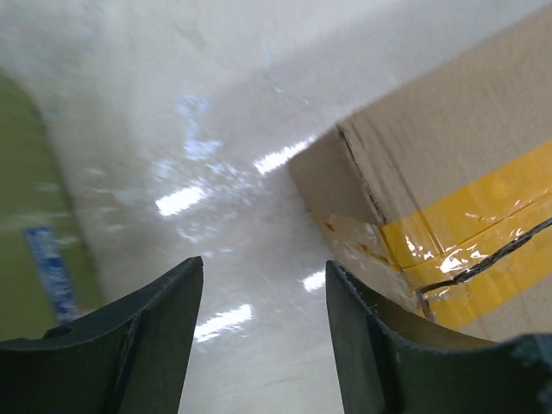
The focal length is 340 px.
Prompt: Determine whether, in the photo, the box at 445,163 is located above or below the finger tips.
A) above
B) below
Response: A)

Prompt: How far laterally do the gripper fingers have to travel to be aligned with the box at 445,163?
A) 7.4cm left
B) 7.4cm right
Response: B)

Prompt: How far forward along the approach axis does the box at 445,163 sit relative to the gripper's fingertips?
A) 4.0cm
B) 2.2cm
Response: B)

